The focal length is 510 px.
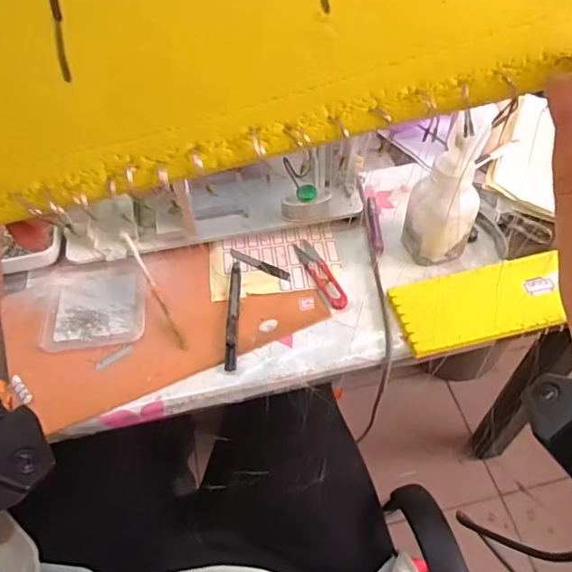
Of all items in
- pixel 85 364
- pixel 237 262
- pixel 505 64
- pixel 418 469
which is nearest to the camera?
pixel 505 64

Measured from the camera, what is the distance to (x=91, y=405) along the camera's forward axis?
1.620 ft

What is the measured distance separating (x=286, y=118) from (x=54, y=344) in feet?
1.530

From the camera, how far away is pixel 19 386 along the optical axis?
50.0cm

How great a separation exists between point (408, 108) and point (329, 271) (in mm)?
432

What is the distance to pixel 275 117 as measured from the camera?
0.476 feet

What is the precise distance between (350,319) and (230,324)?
0.126 m

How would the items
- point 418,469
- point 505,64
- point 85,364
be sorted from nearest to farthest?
point 505,64
point 85,364
point 418,469

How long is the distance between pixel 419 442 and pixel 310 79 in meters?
1.092

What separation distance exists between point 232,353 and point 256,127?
1.274 feet

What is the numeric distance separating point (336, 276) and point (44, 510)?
0.398 meters

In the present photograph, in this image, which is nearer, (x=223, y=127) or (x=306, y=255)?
(x=223, y=127)

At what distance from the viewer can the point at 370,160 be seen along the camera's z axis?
2.224 feet

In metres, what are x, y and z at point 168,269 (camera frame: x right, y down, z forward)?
(-0.135, -0.020, 0.586)

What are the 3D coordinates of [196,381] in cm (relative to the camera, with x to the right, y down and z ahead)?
(-8.9, 9.3, 50.6)

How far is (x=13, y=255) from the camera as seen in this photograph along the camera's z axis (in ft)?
1.992

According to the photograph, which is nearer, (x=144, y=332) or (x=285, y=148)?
(x=285, y=148)

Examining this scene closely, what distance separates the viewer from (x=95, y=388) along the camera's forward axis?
0.504m

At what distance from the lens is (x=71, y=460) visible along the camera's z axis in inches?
22.06

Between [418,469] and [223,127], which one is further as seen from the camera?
[418,469]

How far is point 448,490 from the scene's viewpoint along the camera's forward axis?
1.073m

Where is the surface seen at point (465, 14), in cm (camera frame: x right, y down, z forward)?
(4.9, -7.4, 14.0)

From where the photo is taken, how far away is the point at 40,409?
1.656 feet
